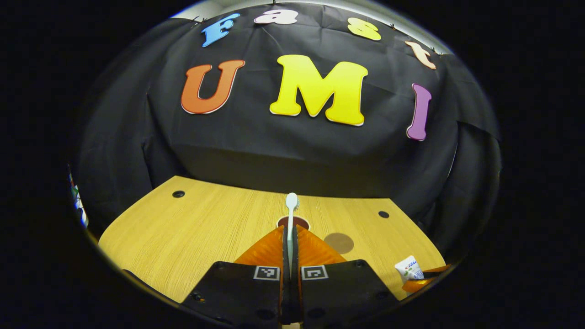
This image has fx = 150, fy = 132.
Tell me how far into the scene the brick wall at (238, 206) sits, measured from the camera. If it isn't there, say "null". null
What's the distance to the spot at pixel (306, 207) from the camera position? 18.8 inches
Find the depth of the spot at pixel (298, 151). 19.4 inches
Depth of the black cloth wall at (292, 151) from the viewer? If it isn't there, say "null". 19.4 inches
